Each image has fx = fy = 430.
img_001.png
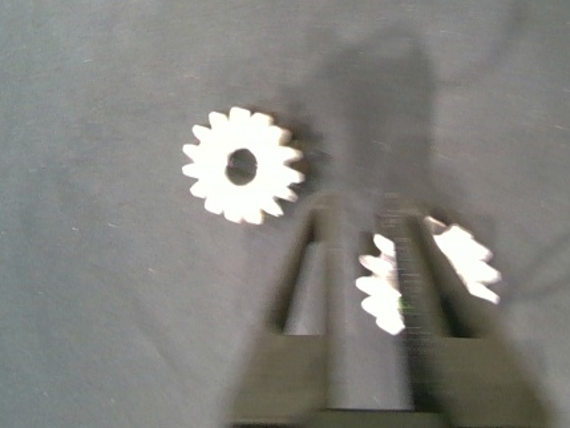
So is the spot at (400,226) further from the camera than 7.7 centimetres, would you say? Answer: Yes.
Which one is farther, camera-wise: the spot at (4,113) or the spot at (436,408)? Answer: The spot at (4,113).
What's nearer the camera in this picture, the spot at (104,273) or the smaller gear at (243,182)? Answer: The smaller gear at (243,182).
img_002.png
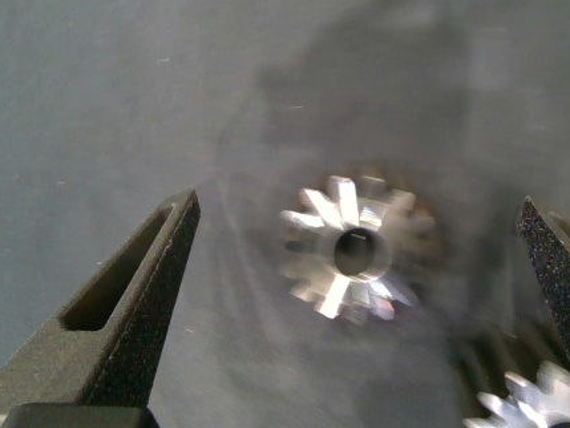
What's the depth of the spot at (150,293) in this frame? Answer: 9.1 centimetres.
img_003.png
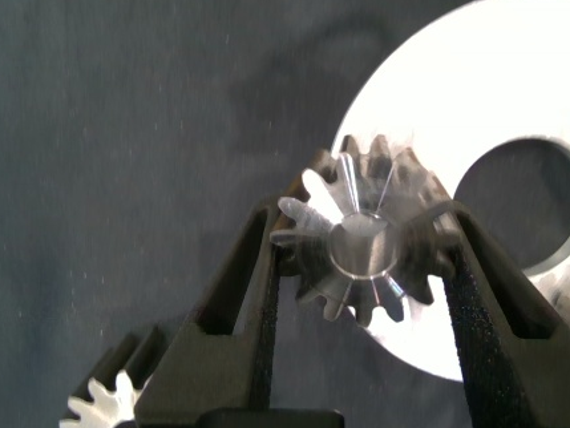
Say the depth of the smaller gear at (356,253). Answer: 9.8 centimetres.
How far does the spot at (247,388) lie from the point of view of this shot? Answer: 6.8 centimetres.
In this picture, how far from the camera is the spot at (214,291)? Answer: 8.6 centimetres.
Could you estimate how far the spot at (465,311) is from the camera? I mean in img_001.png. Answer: 8.3 centimetres.
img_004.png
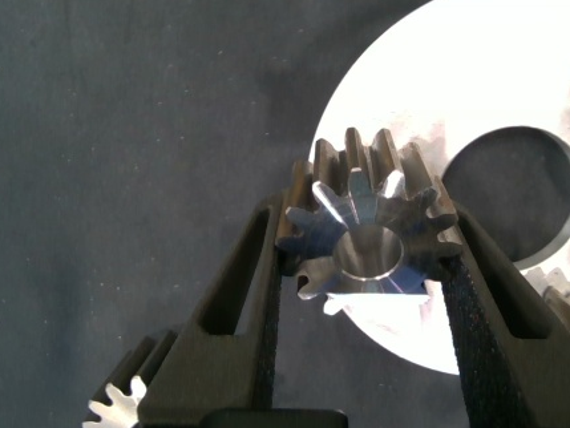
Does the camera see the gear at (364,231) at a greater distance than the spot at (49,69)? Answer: No.
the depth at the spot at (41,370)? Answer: 18.8 centimetres.
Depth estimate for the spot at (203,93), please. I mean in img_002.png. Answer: 14.0 centimetres.
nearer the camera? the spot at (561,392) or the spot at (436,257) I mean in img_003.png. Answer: The spot at (561,392).
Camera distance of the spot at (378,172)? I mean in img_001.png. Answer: 18.2 centimetres.
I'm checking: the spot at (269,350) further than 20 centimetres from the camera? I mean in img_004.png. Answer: No.
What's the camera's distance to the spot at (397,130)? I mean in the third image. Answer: 13.8 centimetres.
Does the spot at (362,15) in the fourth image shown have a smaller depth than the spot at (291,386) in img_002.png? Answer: Yes.
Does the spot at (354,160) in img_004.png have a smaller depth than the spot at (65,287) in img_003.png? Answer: Yes.
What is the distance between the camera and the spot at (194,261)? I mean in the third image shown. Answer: 16.2 centimetres.
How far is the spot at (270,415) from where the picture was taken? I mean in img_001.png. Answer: 6.5 centimetres.
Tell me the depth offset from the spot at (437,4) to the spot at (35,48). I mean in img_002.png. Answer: 2.2 centimetres.
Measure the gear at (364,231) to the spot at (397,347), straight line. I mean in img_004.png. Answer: 8.5 centimetres.
